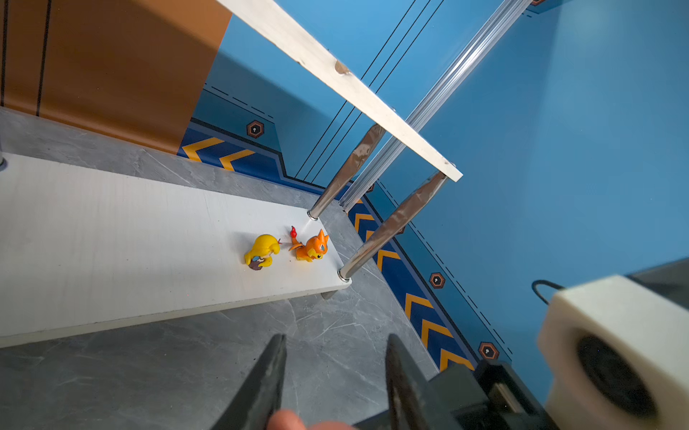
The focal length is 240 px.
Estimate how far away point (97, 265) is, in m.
0.246
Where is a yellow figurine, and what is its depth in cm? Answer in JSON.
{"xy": [266, 245], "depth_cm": 34.6}
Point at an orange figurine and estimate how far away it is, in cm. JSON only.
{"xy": [314, 249], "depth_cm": 41.9}
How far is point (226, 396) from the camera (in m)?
0.298
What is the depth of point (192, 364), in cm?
29.8
